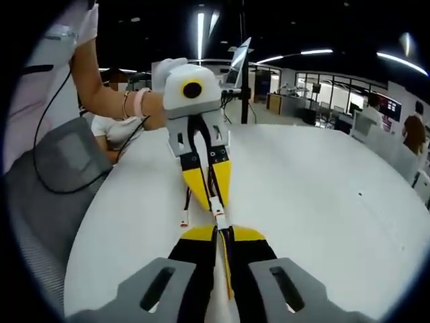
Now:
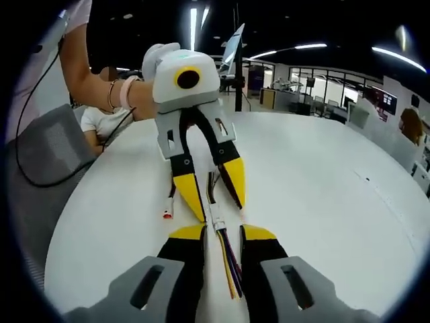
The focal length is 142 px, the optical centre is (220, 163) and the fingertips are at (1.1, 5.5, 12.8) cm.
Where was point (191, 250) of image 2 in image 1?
[202, 252]
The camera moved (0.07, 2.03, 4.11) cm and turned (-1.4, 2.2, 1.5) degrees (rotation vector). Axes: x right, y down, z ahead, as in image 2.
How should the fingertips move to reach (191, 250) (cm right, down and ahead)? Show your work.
Match in image 1: (202, 252)
Lens distortion: too large to triangulate
Estimated depth ≈ 7.3 cm
Right of the camera ≈ -1.7 cm
Down from the camera ≈ 5.3 cm
From the fingertips = (right, down, depth) − fingertips = (-1.7, 5.3, 7.3) − (1.1, 5.5, 12.8) = (-2.8, -0.2, -5.5) cm
Between the fingers? no
